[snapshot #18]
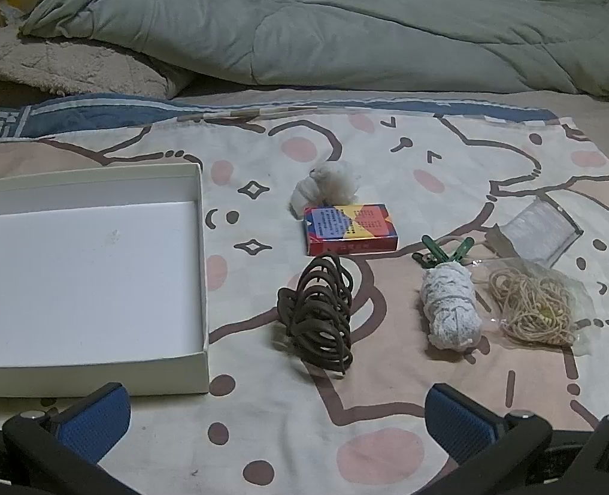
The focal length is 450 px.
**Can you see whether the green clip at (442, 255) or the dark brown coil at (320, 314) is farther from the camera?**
The green clip.

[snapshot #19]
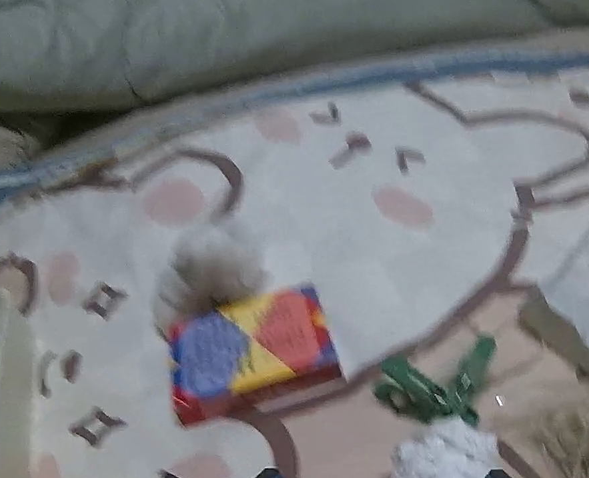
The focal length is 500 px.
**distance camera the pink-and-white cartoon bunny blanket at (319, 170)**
382 mm.

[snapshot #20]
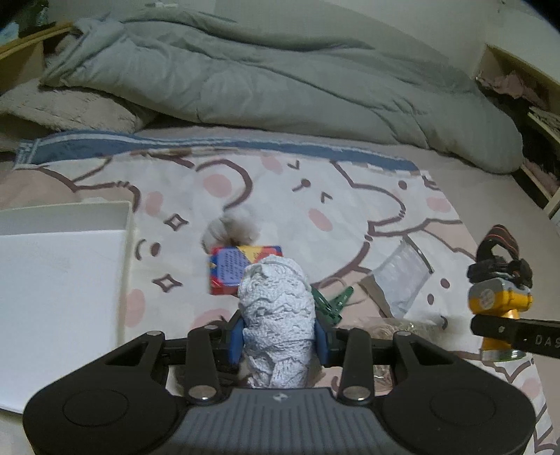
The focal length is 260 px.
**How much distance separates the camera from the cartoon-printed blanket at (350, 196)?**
457 mm.

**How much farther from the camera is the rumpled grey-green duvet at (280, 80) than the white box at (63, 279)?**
309 mm.

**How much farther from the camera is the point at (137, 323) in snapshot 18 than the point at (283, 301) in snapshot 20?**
239 mm.

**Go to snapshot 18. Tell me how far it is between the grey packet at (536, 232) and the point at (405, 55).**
473 mm.

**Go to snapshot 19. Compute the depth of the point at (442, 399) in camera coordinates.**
210 mm.

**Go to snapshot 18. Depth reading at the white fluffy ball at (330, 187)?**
486 mm.

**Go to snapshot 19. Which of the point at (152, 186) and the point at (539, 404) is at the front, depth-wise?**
The point at (539, 404).

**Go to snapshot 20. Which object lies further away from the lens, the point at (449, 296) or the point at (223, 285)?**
The point at (449, 296).

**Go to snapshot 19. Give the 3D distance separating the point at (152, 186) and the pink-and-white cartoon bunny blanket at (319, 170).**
136 mm.

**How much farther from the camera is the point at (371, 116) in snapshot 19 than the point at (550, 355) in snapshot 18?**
70 mm.

